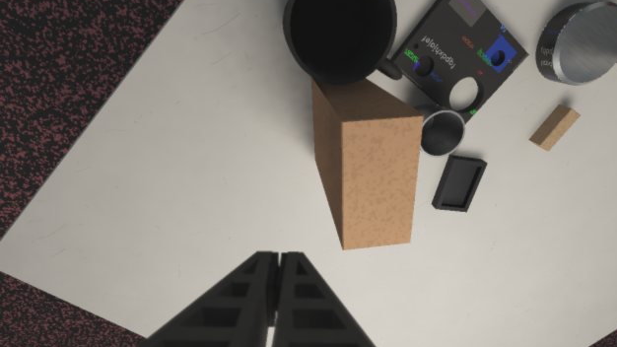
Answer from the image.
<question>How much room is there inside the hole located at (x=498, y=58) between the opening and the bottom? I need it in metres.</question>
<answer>0.01</answer>
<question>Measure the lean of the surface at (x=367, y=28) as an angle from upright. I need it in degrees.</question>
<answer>1</answer>
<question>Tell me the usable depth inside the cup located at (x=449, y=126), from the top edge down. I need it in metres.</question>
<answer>0.06</answer>
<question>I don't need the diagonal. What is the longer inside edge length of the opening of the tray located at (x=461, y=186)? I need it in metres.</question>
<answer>0.06</answer>
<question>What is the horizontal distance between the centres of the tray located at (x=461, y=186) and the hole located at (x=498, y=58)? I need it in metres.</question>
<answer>0.16</answer>
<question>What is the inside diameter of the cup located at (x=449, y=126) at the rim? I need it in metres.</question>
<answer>0.05</answer>
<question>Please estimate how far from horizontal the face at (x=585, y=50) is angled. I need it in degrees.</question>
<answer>0</answer>
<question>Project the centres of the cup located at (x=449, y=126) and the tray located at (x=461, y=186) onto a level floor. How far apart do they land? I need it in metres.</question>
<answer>0.11</answer>
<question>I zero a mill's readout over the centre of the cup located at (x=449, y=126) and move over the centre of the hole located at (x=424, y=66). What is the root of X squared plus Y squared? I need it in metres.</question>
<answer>0.06</answer>
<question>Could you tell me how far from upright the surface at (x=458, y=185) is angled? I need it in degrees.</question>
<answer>90</answer>
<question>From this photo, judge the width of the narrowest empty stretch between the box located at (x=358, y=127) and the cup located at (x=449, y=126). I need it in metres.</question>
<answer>0.05</answer>
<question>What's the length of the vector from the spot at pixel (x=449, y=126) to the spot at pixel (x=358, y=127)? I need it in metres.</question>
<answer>0.21</answer>
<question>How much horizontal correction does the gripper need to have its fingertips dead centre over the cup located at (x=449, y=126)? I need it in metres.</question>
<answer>0.18</answer>
